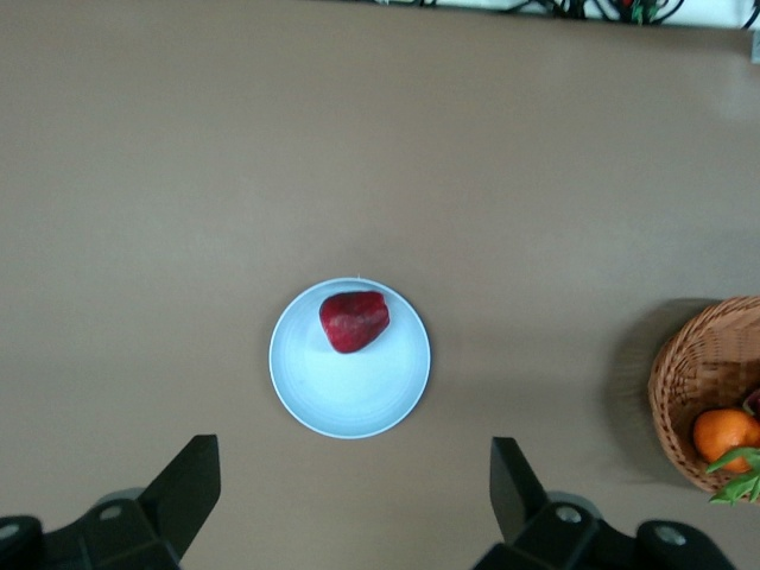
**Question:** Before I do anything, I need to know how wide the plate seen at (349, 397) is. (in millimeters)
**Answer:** ~198 mm

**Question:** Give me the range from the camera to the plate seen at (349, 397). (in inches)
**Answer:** ~23.0 in

